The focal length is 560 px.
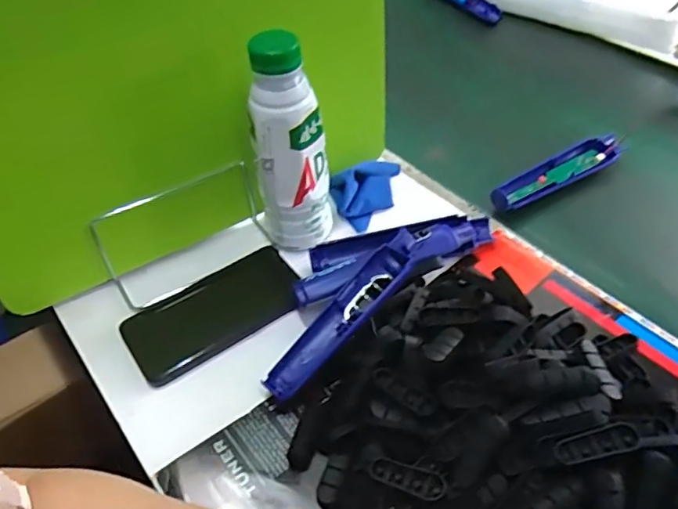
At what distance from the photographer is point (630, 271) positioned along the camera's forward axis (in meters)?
0.606

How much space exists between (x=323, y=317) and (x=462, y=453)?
0.522 feet

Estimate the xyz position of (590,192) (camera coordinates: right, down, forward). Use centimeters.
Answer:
(27.0, -6.7, 60.1)

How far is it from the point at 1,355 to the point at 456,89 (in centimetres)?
89.3

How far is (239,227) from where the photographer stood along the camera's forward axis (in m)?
0.574

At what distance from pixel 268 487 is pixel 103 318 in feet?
0.717

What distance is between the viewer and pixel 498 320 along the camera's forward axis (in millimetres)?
416

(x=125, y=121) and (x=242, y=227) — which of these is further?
(x=242, y=227)

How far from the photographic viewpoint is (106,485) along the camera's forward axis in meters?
0.344

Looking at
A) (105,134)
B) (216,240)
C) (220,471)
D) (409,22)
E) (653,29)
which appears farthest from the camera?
(409,22)

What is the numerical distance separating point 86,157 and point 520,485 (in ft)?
1.475

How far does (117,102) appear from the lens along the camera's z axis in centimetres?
46.6

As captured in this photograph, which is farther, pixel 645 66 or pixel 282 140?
pixel 645 66

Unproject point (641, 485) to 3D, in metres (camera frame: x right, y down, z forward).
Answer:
(0.172, 0.131, 0.319)

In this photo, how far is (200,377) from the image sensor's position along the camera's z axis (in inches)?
18.02

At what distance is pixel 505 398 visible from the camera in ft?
1.201

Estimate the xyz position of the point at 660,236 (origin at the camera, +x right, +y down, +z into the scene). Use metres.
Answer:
(0.357, -0.020, 0.622)

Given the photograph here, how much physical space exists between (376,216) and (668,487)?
0.349 m

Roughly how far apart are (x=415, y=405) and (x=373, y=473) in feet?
0.189

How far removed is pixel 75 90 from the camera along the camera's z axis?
438 mm

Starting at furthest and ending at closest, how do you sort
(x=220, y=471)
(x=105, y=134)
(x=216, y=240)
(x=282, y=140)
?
(x=216, y=240) > (x=105, y=134) > (x=282, y=140) > (x=220, y=471)

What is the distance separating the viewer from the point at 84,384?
1.027 m

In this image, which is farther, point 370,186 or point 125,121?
point 370,186
